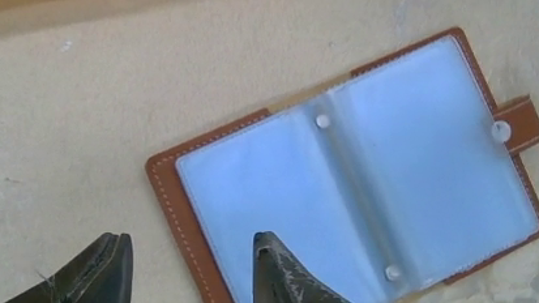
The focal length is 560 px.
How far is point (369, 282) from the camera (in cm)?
23.9
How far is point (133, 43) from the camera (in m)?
0.242
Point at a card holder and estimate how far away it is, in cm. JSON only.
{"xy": [375, 171], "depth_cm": 24.3}
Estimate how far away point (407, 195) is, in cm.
24.1
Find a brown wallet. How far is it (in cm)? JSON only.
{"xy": [513, 114], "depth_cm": 25.0}
